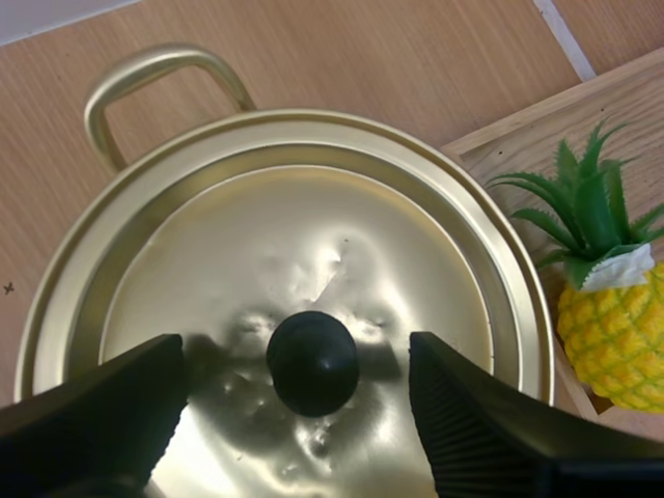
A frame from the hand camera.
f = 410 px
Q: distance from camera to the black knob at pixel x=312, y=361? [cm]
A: 11.6 centimetres
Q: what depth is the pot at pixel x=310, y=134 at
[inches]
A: 5.5 inches
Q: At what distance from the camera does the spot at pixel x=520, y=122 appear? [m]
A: 0.212 metres
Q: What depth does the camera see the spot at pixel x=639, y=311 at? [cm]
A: 16.0 centimetres
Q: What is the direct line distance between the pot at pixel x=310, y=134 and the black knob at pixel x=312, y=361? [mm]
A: 76 millimetres
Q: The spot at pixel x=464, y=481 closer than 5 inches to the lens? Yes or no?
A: yes
